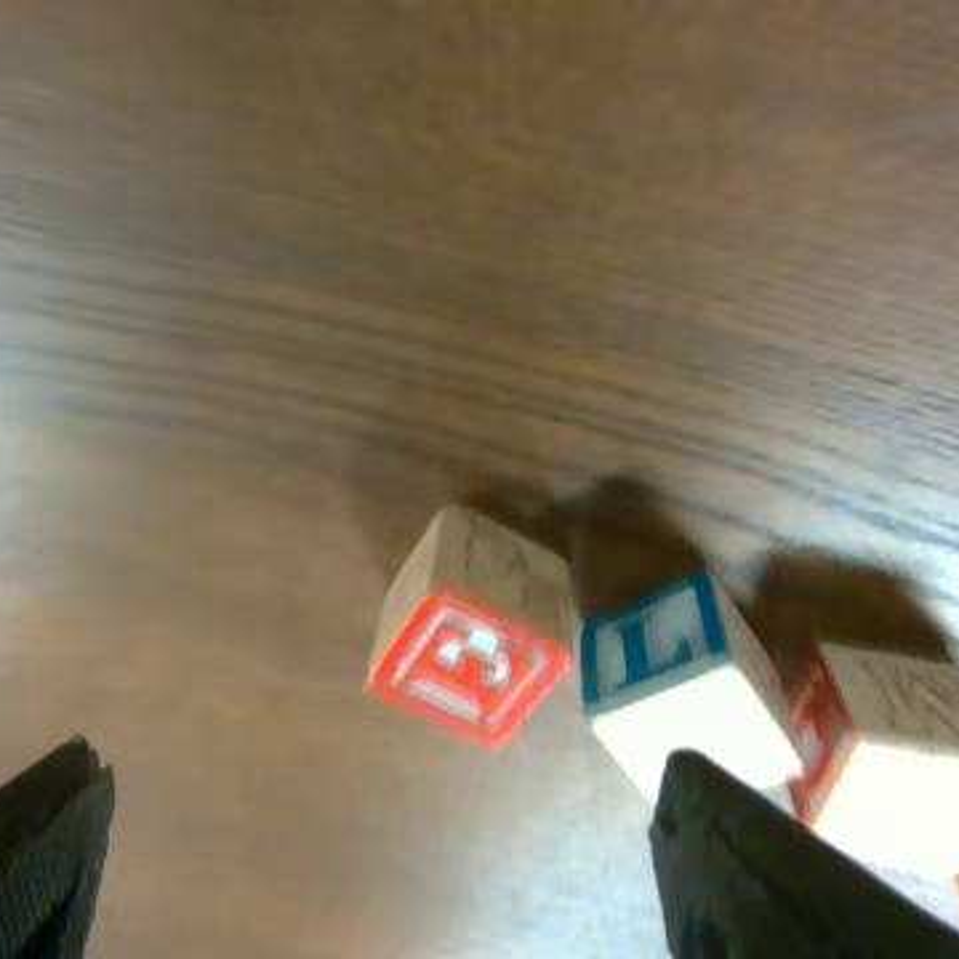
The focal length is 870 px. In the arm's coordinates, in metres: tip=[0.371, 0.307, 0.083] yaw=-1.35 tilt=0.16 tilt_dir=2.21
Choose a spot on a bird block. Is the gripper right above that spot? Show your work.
Bird block: pixel (480, 622)
Where the gripper would land: (446, 436)
Offset right in the image ≈ 0.009 m
Offset up in the image ≈ -0.023 m
Image right, in the arm's axes = (cos(yaw), sin(yaw)) = (cos(-1.35), sin(-1.35)) = (0.219, -0.976)
Image up, in the arm's axes = (-sin(yaw), cos(yaw)) = (0.976, 0.219)
Move = offset right × image right + offset up × image up = 0.009 × (0.219, -0.976) + (-0.023) × (0.976, 0.219) = (-0.020, -0.014) m
New position = tip + move = (0.371, 0.307) + (-0.020, -0.014) = (0.351, 0.293) m
Length of the move = √((-0.020)² + (-0.014)²) = 0.024 m
Lined up (within 0.02 m)? 0.024 ≥ 0.02, so no
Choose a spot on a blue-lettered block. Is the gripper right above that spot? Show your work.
Blue-lettered block: pixel (677, 669)
Where the gripper would land: (446, 436)
Offset right in the image ≈ 0.046 m
Offset up in the image ≈ -0.032 m
Image right, in the arm's axes = (cos(yaw), sin(yaw)) = (cos(-1.35), sin(-1.35)) = (0.219, -0.976)
Image up, in the arm's axes = (-sin(yaw), cos(yaw)) = (0.976, 0.219)
Move = offset right × image right + offset up × image up = 0.046 × (0.219, -0.976) + (-0.032) × (0.976, 0.219) = (-0.021, -0.052) m
New position = tip + move = (0.371, 0.307) + (-0.021, -0.052) = (0.350, 0.255) m
Length of the move = √((-0.021)² + (-0.052)²) = 0.056 m
Lined up (within 0.02 m)? 0.056 ≥ 0.02, so no
